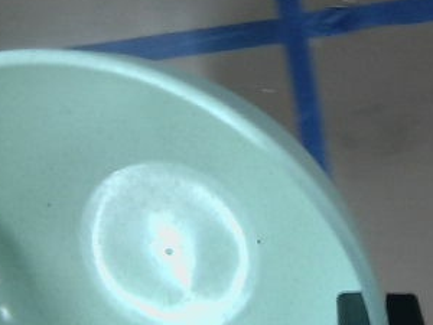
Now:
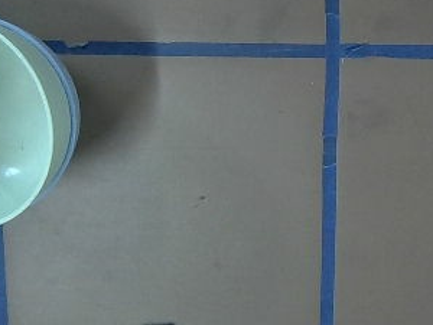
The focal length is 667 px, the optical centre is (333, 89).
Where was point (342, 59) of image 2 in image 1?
[315, 41]
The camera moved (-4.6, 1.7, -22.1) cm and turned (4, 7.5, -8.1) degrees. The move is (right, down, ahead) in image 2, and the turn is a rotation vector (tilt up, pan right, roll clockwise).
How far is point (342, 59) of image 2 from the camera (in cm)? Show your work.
Match in image 1: (315, 41)
Lens distortion: small
Without the rotation = (315, 41) rotated by (-4, -7.5, 8.1) degrees = (231, 79)
Parallax in x = 231 − 342 = -111 px
Pixels from centre = 231 − 333 = -102 px
Depth = (focal length × move right − pixels from centre × move ahead) / parallax = (667 × (-4.6) − (-102) × (-22.1)) / (-111) = (-3068.2 − 2254.2) / (-111) = -5322.4 / (-111) = 47.9 cm
